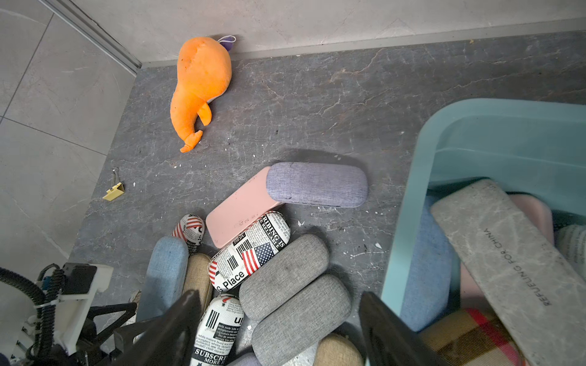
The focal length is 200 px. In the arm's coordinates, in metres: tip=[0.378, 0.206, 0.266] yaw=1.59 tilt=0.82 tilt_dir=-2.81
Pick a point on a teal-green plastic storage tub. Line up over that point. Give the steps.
Teal-green plastic storage tub: at (409, 221)
Spot straight below the gripper: (332, 268)
Gap right in the image: about 0.076 m
Gap up in the image: about 0.042 m
Image right, in the arm's axes = (cos(yaw), sin(yaw)) = (cos(1.59), sin(1.59)) = (-0.019, 1.000)
Image up, in the arm's axes = (-sin(yaw), cos(yaw)) = (-1.000, -0.019)
Move = gap right * image right + gap up * image up = 0.076 * (-0.019, 1.000) + 0.042 * (-1.000, -0.019) = (-0.043, 0.075) m
Goal = tip + move = (0.378, 0.206) + (-0.043, 0.075) = (0.335, 0.281) m
Length of the move = sqrt((-0.043)^2 + 0.075^2) = 0.086 m
Lined up before the move (within 0.02 m)? 0.086 >= 0.02, so no
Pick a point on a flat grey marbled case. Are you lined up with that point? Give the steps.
Flat grey marbled case: at (507, 253)
Spot straight below the gripper: (332, 268)
Gap right in the image: about 0.173 m
Gap up in the image: about 0.022 m
Image right, in the arm's axes = (cos(yaw), sin(yaw)) = (cos(1.59), sin(1.59)) = (-0.019, 1.000)
Image up, in the arm's axes = (-sin(yaw), cos(yaw)) = (-1.000, -0.019)
Move = gap right * image right + gap up * image up = 0.173 * (-0.019, 1.000) + 0.022 * (-1.000, -0.019) = (-0.025, 0.173) m
Goal = tip + move = (0.378, 0.206) + (-0.025, 0.173) = (0.353, 0.379) m
Length of the move = sqrt((-0.025)^2 + 0.173^2) = 0.175 m
Lined up (within 0.02 m)? 0.175 >= 0.02, so no
